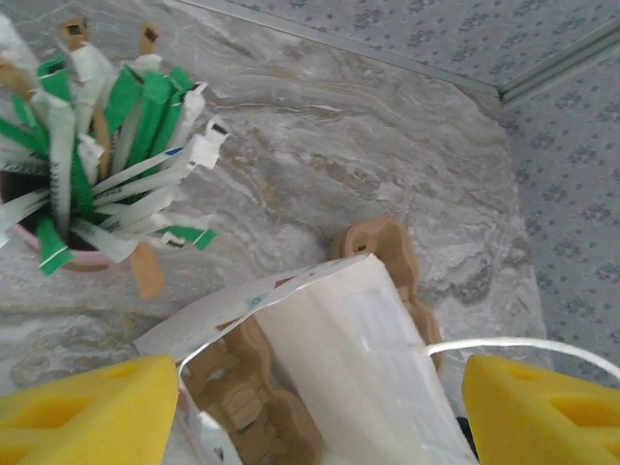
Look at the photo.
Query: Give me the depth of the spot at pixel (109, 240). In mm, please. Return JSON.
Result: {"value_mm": 217}
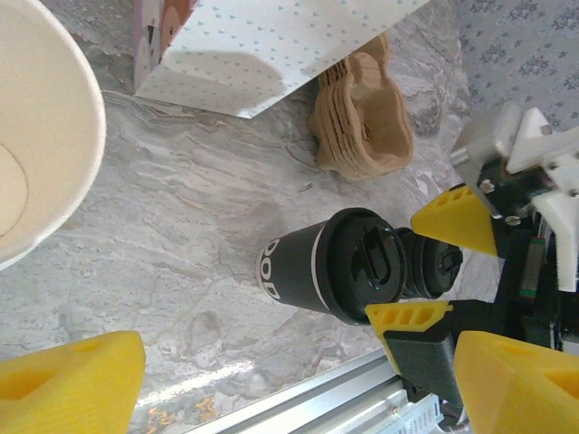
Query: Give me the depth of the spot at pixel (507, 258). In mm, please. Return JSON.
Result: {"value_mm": 175}
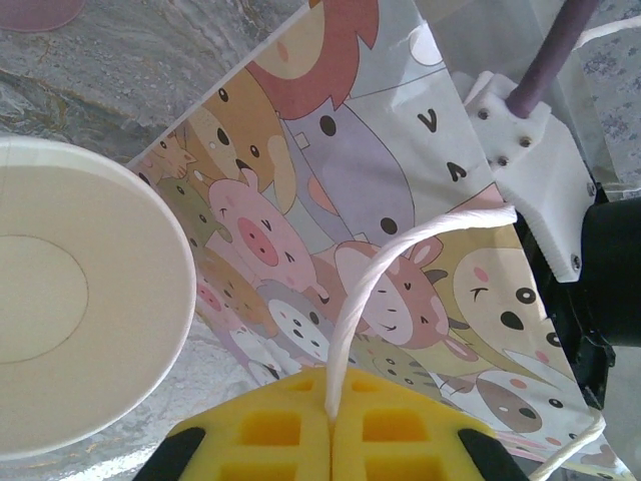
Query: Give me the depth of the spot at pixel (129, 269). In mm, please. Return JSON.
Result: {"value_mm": 170}
